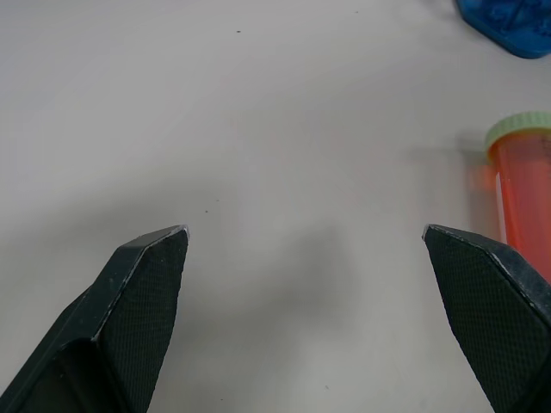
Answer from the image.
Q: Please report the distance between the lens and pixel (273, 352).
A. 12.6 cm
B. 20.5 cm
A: A. 12.6 cm
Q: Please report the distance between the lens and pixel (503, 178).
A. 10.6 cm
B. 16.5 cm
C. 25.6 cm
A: B. 16.5 cm
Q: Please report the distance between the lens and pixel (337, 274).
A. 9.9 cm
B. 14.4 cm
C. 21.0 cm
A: B. 14.4 cm
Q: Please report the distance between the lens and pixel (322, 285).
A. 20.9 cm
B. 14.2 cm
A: B. 14.2 cm
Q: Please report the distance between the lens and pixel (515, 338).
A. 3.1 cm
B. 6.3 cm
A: B. 6.3 cm
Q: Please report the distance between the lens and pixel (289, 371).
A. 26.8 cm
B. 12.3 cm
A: B. 12.3 cm
